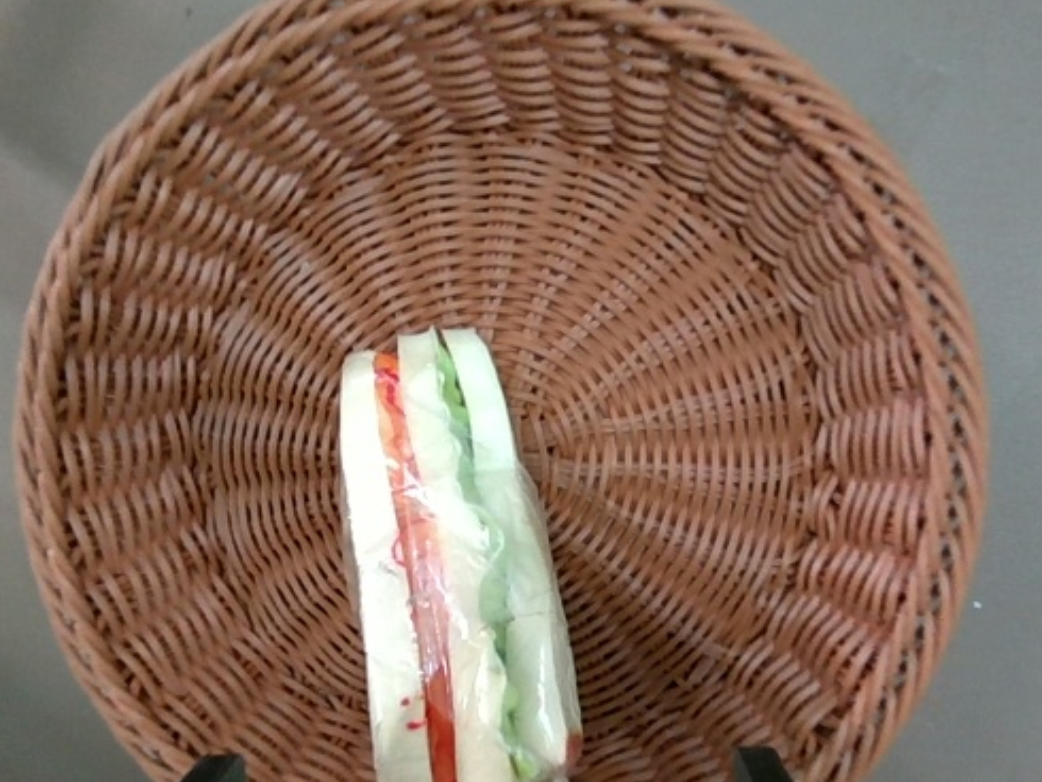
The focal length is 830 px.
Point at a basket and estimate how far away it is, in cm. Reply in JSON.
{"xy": [753, 364], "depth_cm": 27.6}
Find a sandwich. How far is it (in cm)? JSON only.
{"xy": [449, 596], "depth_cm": 20.7}
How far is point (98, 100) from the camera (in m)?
0.303
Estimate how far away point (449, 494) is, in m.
0.221
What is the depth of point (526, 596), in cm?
21.0
